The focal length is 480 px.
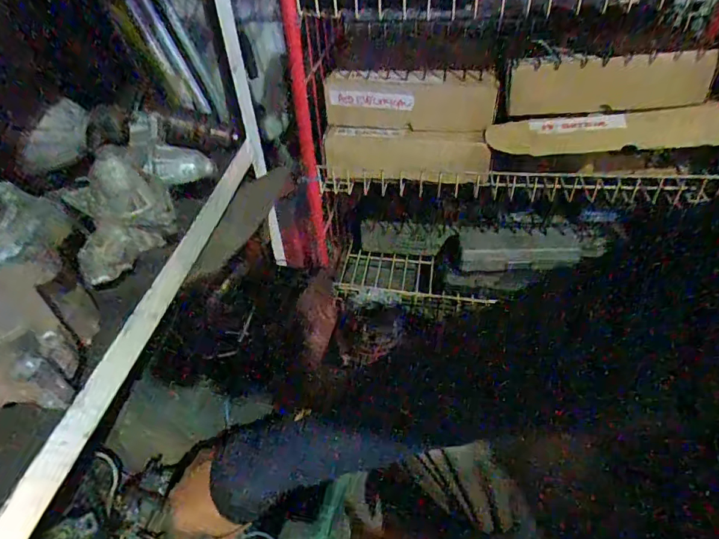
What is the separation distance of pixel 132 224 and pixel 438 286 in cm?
66.2

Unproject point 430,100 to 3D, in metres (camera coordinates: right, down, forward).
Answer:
(0.114, -0.270, 0.758)

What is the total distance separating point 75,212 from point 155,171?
126mm

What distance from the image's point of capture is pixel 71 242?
43.8cm

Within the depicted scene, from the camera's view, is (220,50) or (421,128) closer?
(220,50)

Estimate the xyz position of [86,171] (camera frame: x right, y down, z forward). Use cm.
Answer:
(-25.5, -9.1, 44.4)

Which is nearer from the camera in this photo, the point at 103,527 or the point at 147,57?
the point at 103,527

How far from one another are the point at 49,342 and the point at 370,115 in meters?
0.57

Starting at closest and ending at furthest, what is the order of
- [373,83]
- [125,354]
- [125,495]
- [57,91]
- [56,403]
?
[56,403], [125,354], [57,91], [125,495], [373,83]

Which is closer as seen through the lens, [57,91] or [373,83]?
[57,91]

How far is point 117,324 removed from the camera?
0.46m

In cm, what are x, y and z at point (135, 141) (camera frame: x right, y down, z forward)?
(-25.9, -14.8, 54.9)

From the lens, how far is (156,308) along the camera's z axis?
1.560 ft

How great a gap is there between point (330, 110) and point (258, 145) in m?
0.14

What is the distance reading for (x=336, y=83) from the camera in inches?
29.30

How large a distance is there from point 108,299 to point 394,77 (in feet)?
1.72

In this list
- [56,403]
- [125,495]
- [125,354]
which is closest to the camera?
[56,403]

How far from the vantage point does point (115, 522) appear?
1.731 ft

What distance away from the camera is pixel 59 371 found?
35.6 centimetres

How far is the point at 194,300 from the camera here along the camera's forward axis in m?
0.57

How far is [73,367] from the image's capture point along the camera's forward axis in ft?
1.24

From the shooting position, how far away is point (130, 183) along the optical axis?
0.45 meters

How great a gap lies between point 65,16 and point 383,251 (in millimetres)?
675
